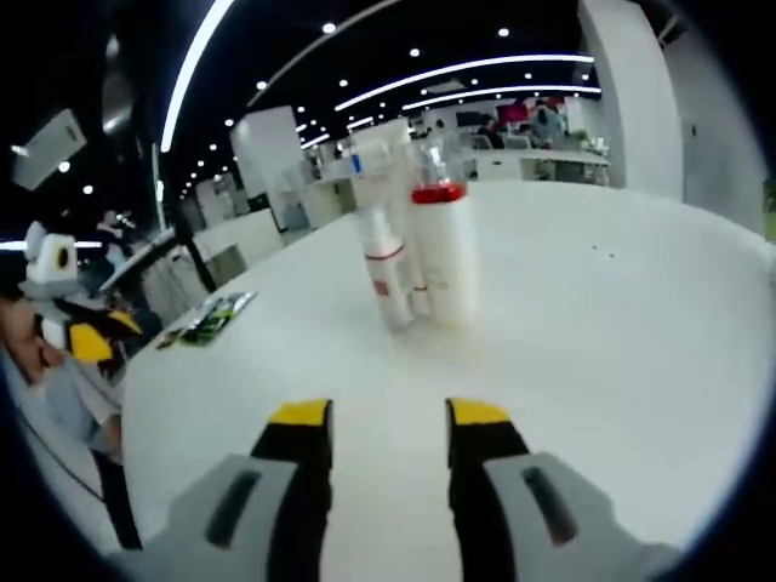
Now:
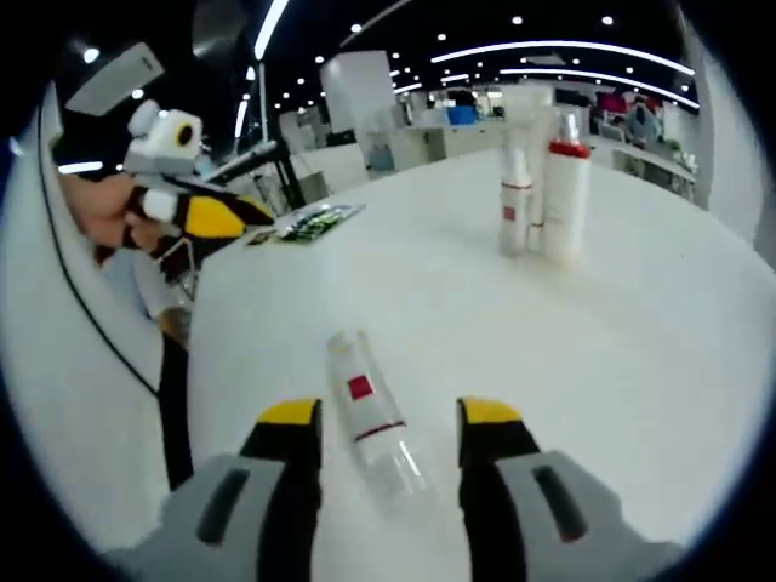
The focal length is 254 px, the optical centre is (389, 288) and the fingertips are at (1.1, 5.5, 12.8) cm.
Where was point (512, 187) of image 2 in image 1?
[377, 259]
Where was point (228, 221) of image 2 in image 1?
[100, 346]
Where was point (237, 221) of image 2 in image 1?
[105, 345]
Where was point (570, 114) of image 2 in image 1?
[432, 149]
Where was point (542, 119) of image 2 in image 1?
[401, 163]
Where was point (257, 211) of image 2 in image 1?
[129, 329]
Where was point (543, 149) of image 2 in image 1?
[407, 201]
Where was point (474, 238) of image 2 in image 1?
[359, 315]
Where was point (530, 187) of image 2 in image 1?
[400, 251]
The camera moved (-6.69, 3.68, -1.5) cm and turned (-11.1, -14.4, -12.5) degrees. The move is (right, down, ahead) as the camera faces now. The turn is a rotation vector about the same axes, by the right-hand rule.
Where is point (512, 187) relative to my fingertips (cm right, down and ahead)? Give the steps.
In image 1: (377, 259)
Lens distortion: too large to triangulate
Depth ≈ 20.8 cm
Right of the camera ≈ 11.6 cm
Down from the camera ≈ -9.6 cm
From the fingertips = (right, down, depth) - fingertips = (11.6, -9.6, 20.8) - (1.1, 5.5, 12.8) = (10.5, -15.1, 8.0) cm
Would closing now pinch that exact spot? no
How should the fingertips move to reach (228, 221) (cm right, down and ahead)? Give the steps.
In image 1: (100, 346)
Lens distortion: too large to triangulate
Depth ≈ 15.1 cm
Right of the camera ≈ -11.6 cm
Down from the camera ≈ -4.8 cm
From the fingertips = (right, down, depth) - fingertips = (-11.6, -4.8, 15.1) - (1.1, 5.5, 12.8) = (-12.7, -10.3, 2.3) cm
Would closing now pinch that exact spot? no
